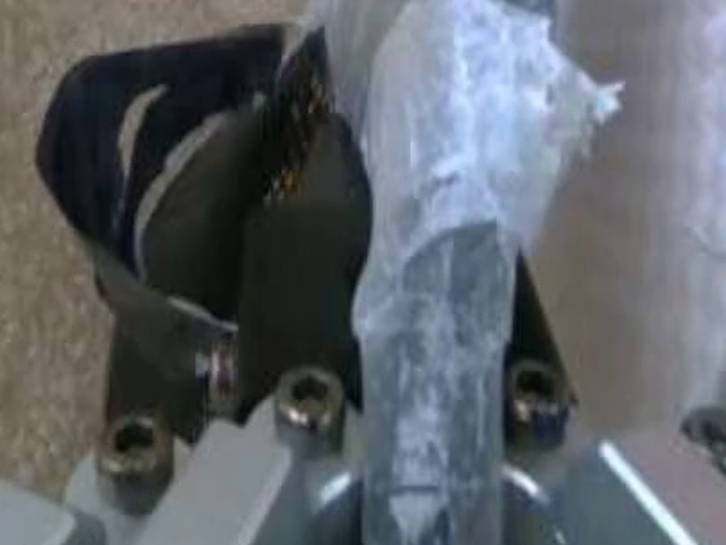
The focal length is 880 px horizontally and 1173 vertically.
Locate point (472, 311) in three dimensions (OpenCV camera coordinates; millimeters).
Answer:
(12, 3, 104)

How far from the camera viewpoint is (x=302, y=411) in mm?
101

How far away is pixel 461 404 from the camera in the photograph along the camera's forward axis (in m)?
0.10

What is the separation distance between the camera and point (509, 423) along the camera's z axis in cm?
10.7

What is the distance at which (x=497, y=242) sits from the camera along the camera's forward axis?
105 millimetres

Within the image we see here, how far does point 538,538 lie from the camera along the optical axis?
0.335 feet

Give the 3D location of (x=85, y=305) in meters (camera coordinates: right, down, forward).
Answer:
(-0.115, 0.010, 0.352)

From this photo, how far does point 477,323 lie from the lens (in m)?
0.10

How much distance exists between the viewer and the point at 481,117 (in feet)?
0.35

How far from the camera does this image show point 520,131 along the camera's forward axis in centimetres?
10.6

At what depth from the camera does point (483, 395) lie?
0.338 feet
